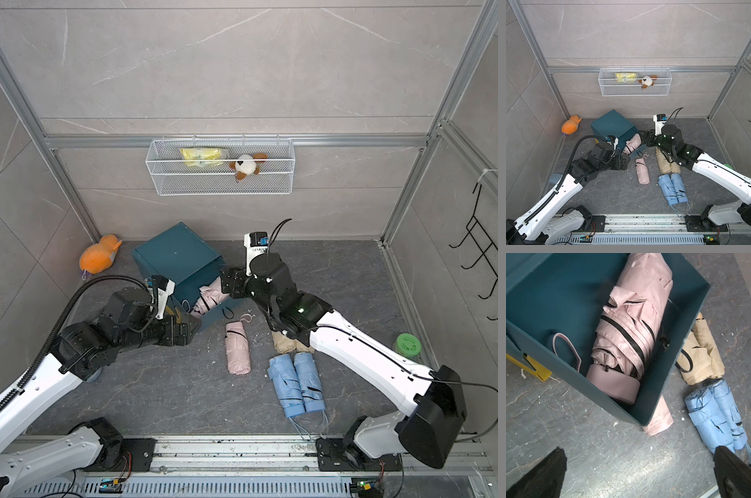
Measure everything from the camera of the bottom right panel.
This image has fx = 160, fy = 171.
Viewed through the wrist-mounted camera, the pink umbrella seen at (632, 328) is displaced vertically from the gripper's boresight by 4.7 cm up.
The forward distance from the fingertips along the tool axis to the pink umbrella seen at (632, 328) is 9.8 cm.
The lateral offset of the pink umbrella seen at (632, 328) from the gripper fingertips is 0.7 cm to the left.
